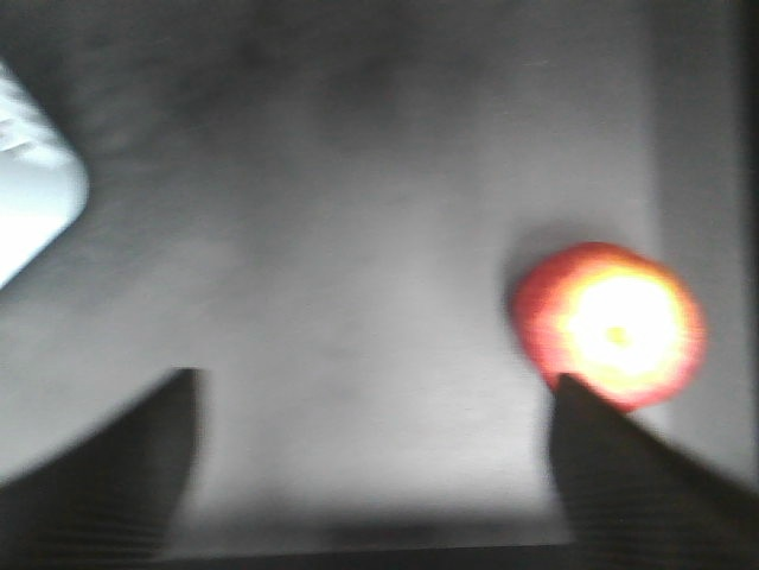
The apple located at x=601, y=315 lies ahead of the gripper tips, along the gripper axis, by 0.126 meters.
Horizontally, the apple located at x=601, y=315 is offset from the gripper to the right.
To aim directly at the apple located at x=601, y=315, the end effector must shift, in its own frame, down.
